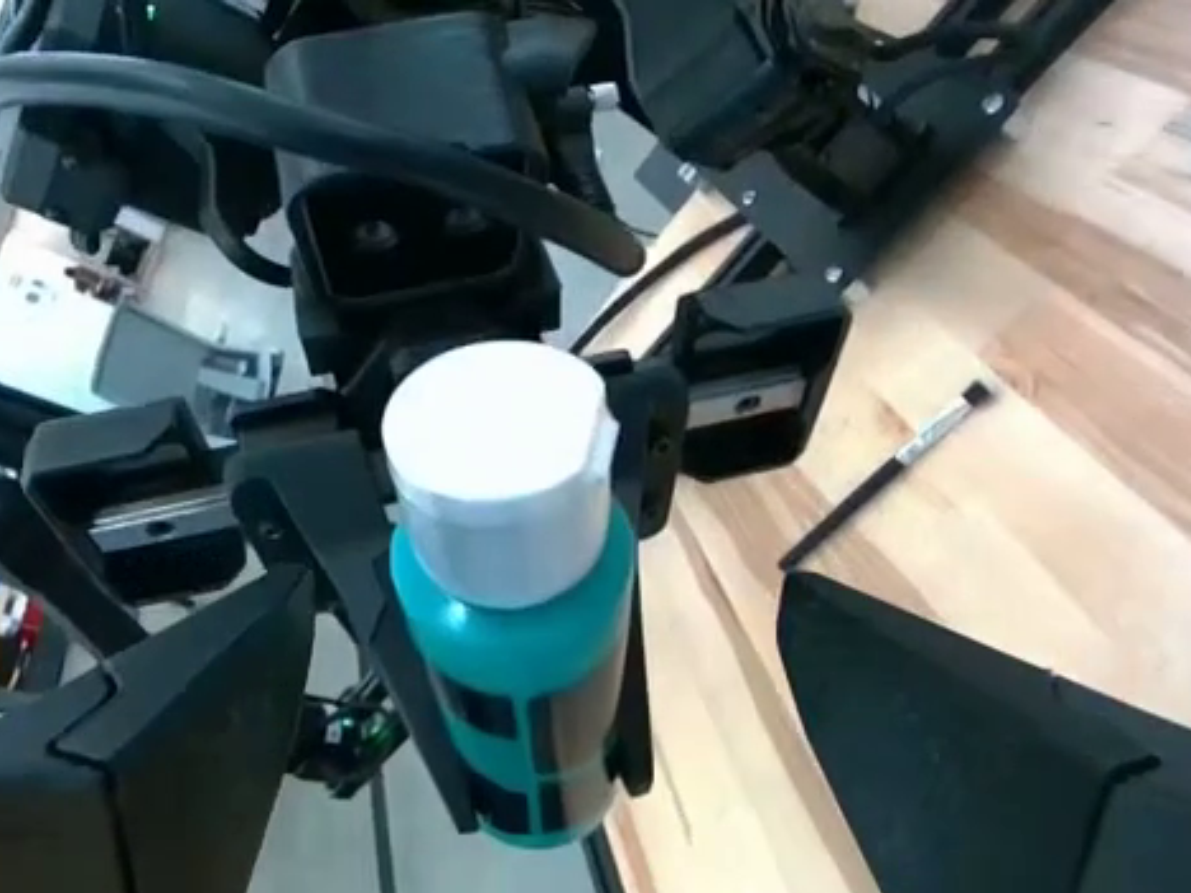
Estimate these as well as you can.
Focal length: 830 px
sensor-to-white cap distance: 9.6 centimetres
true width of the white cap: 2.5 centimetres
